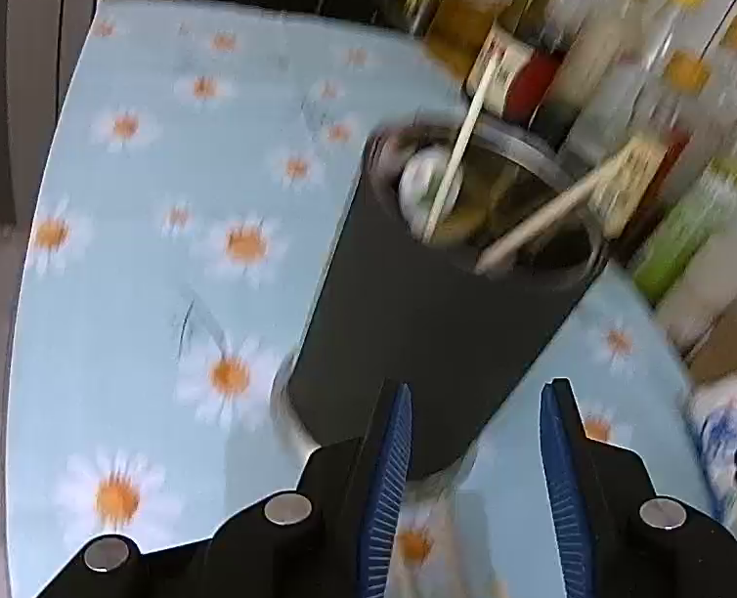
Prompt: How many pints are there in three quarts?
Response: There are six pints in three quarts.

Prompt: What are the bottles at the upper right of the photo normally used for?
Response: Holding liquids

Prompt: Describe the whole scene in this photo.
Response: A dark, open-topped container with sticks poking out of it stands on a light blue surface printed with white and orange daisies. Bottles and other items are crowded together at the upper right. Two black gripper fingers with blue inner pads reach in from the bottom of the view.

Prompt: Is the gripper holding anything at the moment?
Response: No, its jaws are open with nothing gripped between them.

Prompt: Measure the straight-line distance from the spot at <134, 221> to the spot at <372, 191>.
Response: Just about 24.0 centimeters.

